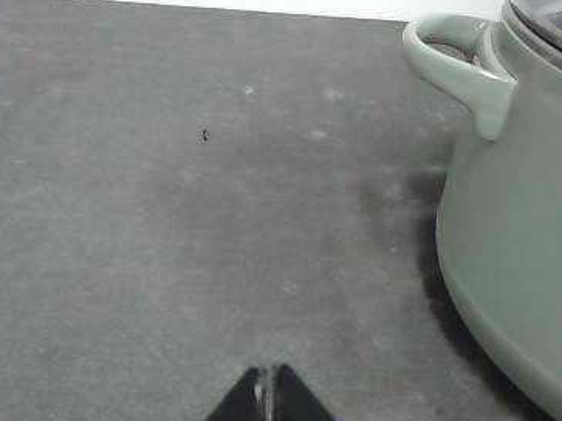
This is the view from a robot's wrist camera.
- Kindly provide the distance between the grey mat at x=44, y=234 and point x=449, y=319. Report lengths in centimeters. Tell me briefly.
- Best guess: 20.6 centimetres.
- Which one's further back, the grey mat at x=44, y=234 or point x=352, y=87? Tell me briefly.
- Point x=352, y=87, I'd say.
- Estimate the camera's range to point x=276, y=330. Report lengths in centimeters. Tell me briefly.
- Maybe 31.1 centimetres.
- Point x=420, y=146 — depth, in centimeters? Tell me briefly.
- About 48.3 centimetres.
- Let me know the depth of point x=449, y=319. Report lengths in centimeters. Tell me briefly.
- 32.7 centimetres, roughly.
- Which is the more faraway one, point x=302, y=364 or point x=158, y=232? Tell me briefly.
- Point x=158, y=232 lies farther out.
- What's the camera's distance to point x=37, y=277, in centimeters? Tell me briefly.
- The depth is 32.9 centimetres.
